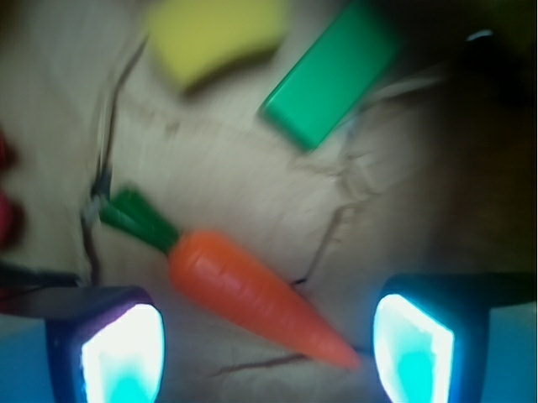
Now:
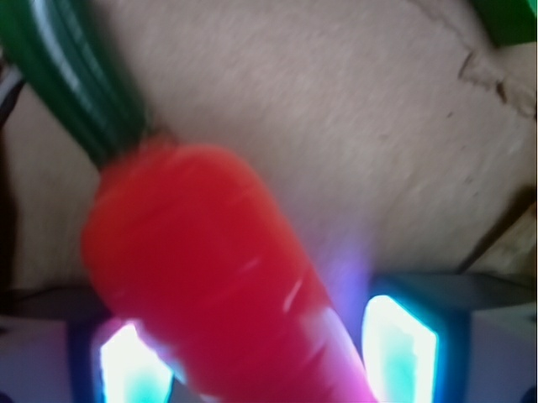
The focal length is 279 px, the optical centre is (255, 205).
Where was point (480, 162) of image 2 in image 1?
[310, 201]
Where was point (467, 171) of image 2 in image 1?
[305, 207]
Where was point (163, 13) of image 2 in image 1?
[160, 172]
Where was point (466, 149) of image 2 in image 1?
[301, 197]
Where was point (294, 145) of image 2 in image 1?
[224, 213]
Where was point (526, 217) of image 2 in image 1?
[343, 221]
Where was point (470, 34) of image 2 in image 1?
[291, 148]
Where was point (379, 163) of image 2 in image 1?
[262, 212]
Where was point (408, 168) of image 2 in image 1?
[276, 211]
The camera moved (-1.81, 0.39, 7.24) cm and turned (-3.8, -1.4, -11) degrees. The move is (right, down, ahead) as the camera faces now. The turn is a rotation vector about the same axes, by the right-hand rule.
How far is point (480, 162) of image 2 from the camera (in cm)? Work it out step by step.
Match in image 1: (310, 201)
Lens distortion: too large to triangulate
Depth by eye ≈ 5.5 cm
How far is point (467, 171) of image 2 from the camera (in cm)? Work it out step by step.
Match in image 1: (305, 207)
Lens distortion: too large to triangulate
Depth by eye ≈ 5.5 cm
